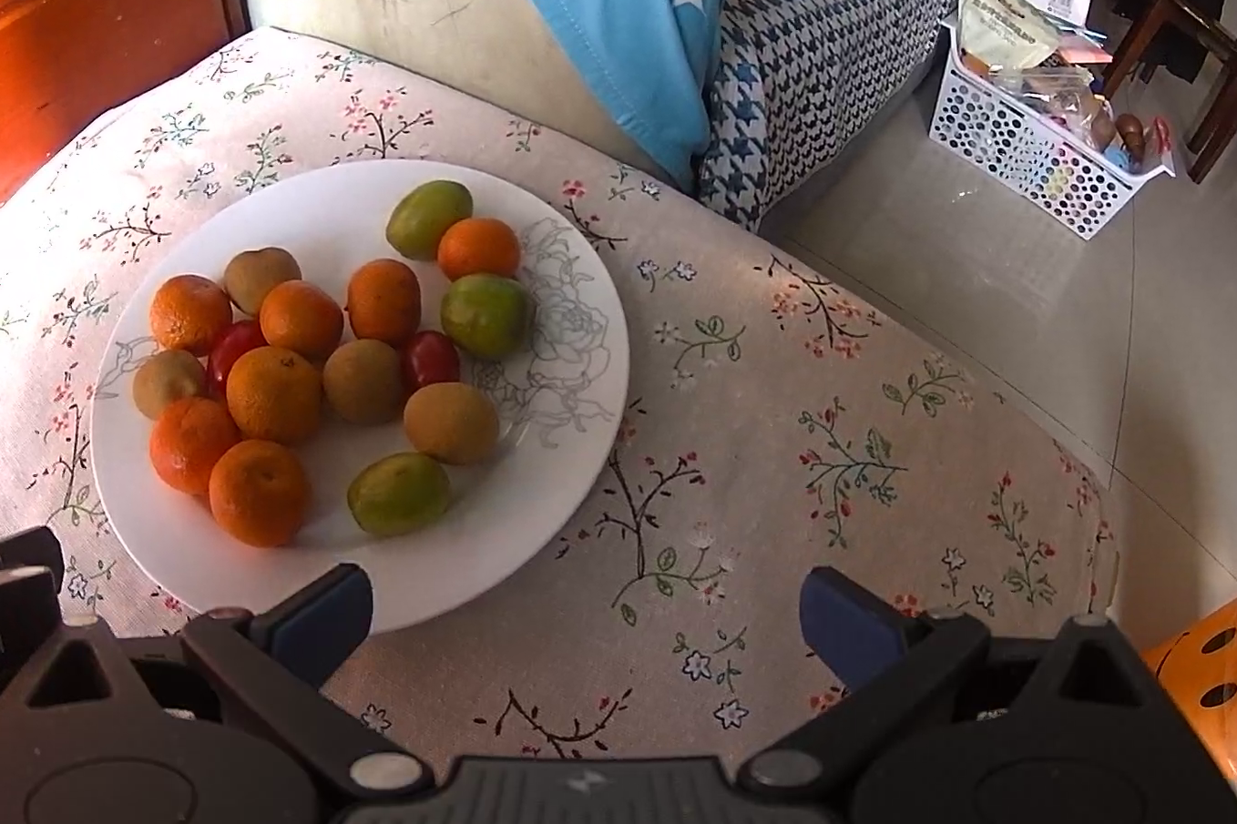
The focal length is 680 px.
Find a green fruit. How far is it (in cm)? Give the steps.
Location: (403, 493)
Edges: (382, 459), (417, 529)
Size in the image = √((417 − 382)² + (529 − 459)²) = 78 px
Physical size ≈ 2.3 cm
Distance = focal length × physical size / size in the image = 680 × 2.3 / 78 = 20.1 cm
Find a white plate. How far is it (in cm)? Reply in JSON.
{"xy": [560, 394], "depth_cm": 22.6}
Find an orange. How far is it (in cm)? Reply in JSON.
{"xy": [257, 484], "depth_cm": 18.2}
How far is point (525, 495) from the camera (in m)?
0.206
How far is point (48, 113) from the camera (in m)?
0.283
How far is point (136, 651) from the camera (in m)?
0.074
